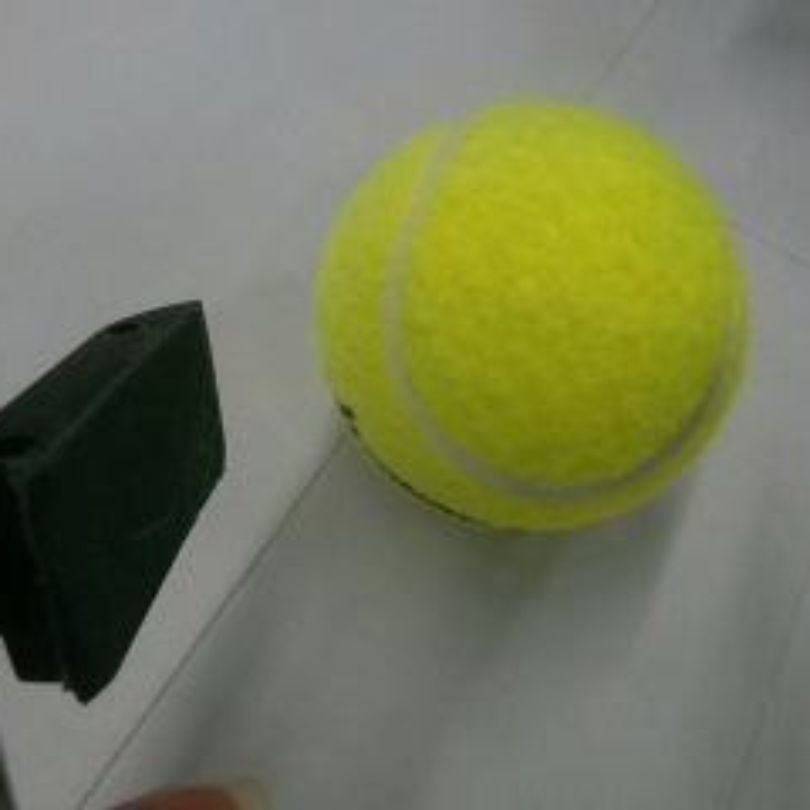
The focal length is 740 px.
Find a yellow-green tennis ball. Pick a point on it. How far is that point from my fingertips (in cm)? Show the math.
Where the fingertips would meet: pixel (510, 373), depth ~ 10.8 cm
Yellow-green tennis ball: pixel (531, 302), depth ~ 8.9 cm
Forward = object depth - fingertip depth = 8.9 - 10.8 = -1.9 cm
Right of the fingertips ~ 0.2 cm
Down from the fingertips ~ -0.8 cm
Straight-line distance = sqrt(forward**2 + right**2 + down**2) = sqrt((-1.9)**2 + 0.2**2 + (-0.8)**2) = 2.1 cm
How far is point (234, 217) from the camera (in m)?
0.158
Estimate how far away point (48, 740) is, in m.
0.112
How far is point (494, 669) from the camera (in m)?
0.129
